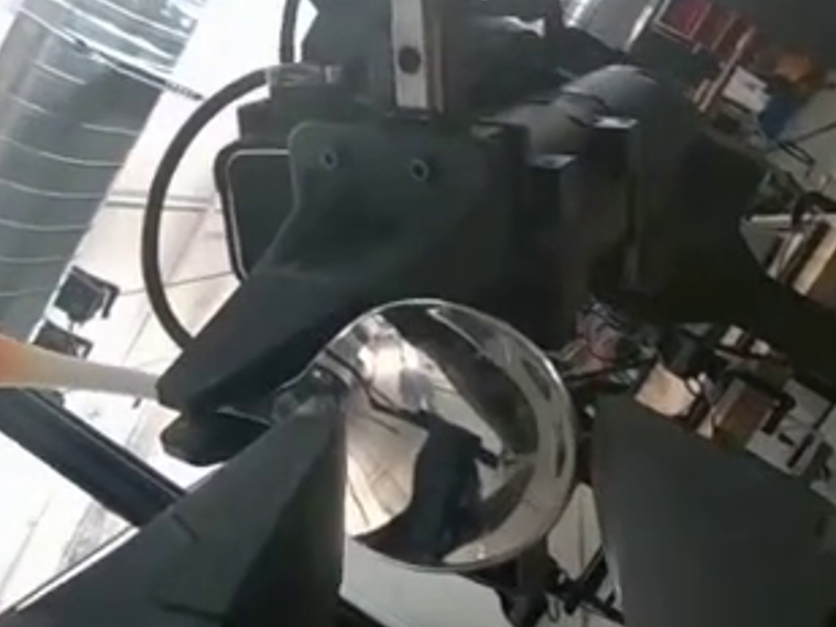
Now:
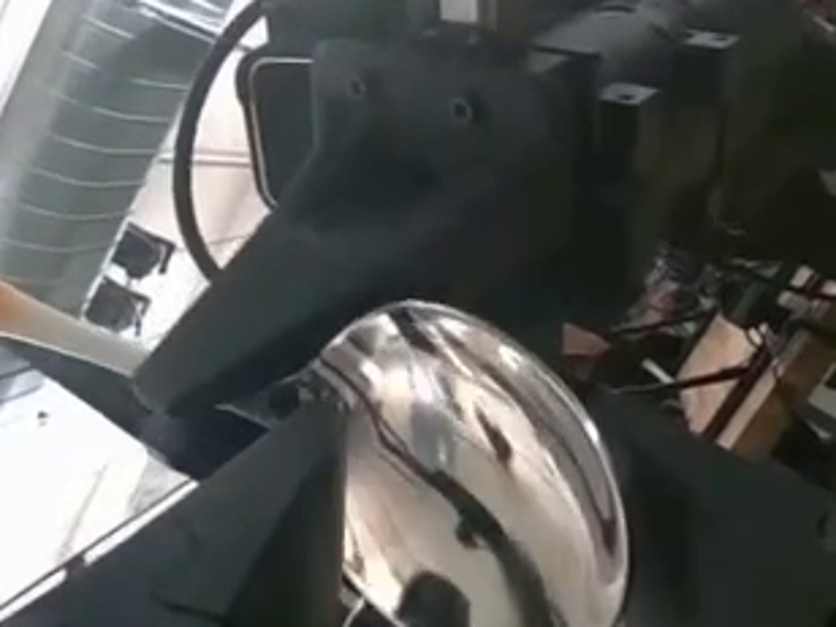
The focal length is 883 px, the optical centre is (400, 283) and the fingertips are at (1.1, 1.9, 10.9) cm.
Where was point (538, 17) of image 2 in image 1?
[477, 111]
